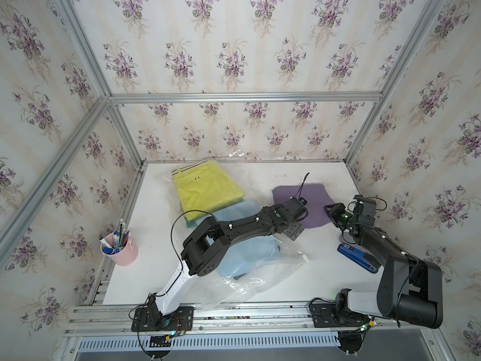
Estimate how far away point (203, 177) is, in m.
1.037
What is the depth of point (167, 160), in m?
1.250
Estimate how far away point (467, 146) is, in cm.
65.5
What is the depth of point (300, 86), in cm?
96.8
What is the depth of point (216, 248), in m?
0.516
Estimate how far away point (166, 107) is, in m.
1.023
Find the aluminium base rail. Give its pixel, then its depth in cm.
(274, 327), 74.0 cm
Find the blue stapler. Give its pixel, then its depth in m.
(358, 257), 0.871 m
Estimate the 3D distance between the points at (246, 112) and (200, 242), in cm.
71.2
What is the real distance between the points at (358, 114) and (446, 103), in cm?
35.4
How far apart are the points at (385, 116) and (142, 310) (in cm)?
124.7
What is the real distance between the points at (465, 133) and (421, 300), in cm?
54.6
